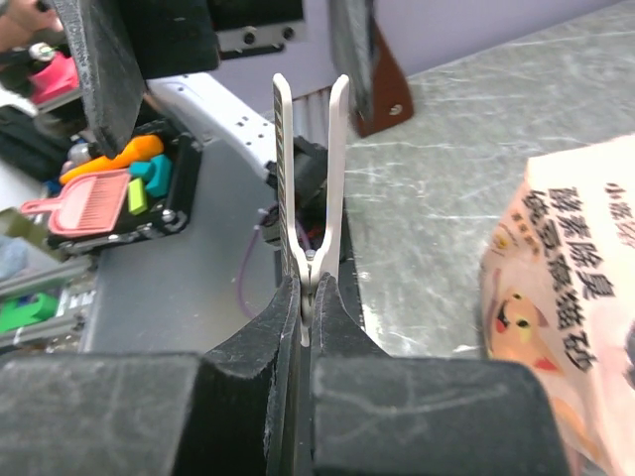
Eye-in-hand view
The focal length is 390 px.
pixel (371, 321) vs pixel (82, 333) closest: pixel (371, 321)
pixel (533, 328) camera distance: 0.339 meters
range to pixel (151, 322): 0.646 meters
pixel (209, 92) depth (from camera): 0.495 meters
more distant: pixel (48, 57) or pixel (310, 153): pixel (48, 57)
